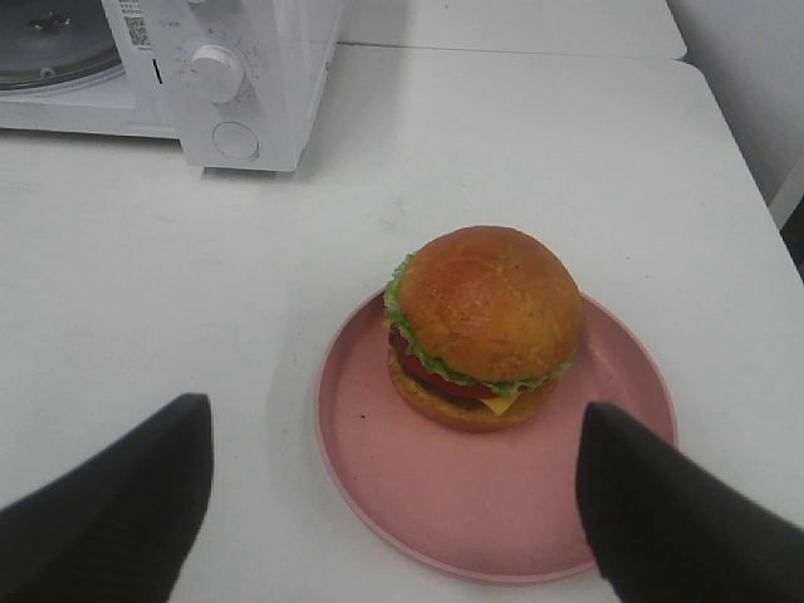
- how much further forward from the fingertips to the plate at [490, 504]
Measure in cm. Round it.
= 18
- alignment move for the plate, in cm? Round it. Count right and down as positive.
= 5, 17
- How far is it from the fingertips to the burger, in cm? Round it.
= 21
